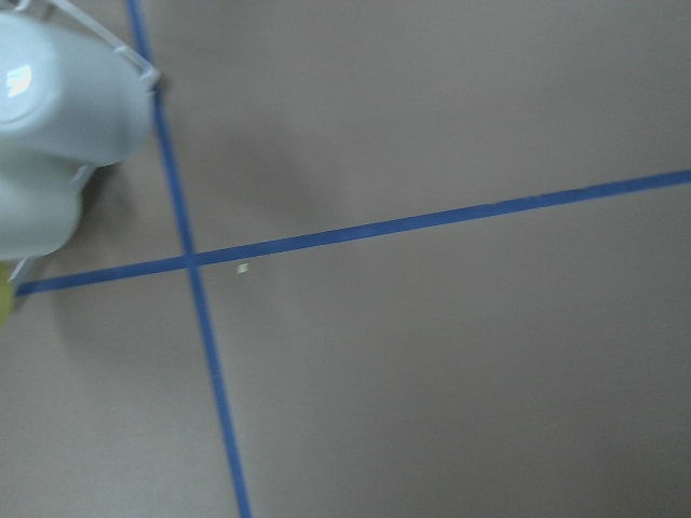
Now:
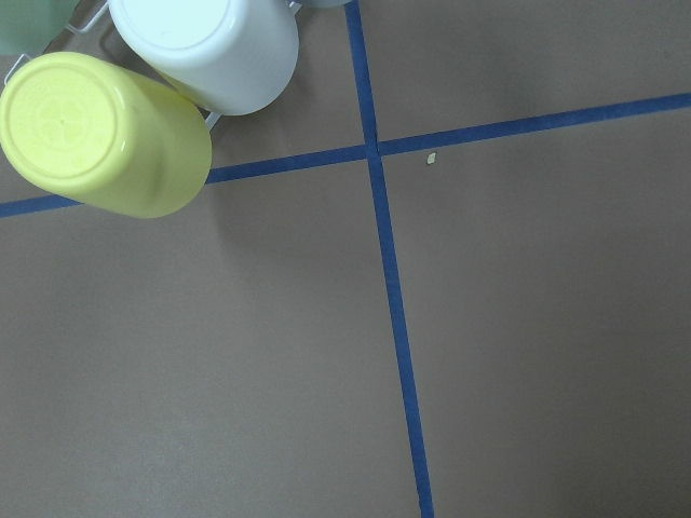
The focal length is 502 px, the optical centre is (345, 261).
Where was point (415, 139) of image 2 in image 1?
[228, 251]
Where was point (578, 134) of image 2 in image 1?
[371, 245]
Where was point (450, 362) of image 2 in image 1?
[270, 445]
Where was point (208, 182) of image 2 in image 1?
[47, 291]
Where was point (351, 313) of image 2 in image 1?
[180, 404]
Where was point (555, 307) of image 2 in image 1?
[359, 396]
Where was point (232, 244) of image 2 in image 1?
[71, 345]
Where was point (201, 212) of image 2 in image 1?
[42, 317]
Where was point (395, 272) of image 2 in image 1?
[217, 367]
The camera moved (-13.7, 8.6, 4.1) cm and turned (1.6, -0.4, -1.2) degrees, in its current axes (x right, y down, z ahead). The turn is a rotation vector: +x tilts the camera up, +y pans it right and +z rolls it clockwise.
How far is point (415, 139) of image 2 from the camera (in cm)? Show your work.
Same point in image 1: (228, 251)
Lens distortion: small
Corrected for the turn = (228, 251) rotated by (-1.6, 0.4, 1.2) degrees = (232, 263)
Parallax in x = 232 − 415 = -183 px
Pixels from centre = 232 − 345 = -113 px
Depth = (focal length × move right − pixels from centre × move ahead) ÷ parallax = (502 × (-13.7) − (-113) × 4.1) ÷ (-183) = (-6877.4 − (-463.3)) ÷ (-183) = -6414.1 ÷ (-183) = 35.0 cm
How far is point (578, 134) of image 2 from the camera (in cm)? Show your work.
Same point in image 1: (371, 245)
Lens distortion: small
Corrected for the turn = (371, 245) rotated by (-1.6, 0.4, 1.2) degrees = (375, 260)
Parallax in x = 375 − 578 = -203 px
Pixels from centre = 375 − 345 = 30 px
Depth = (focal length × move right − pixels from centre × move ahead) ÷ parallax = (502 × (-13.7) − 30 × 4.1) ÷ (-203) = (-6877.4 − 123) ÷ (-203) = -7000.4 ÷ (-203) = 34.5 cm
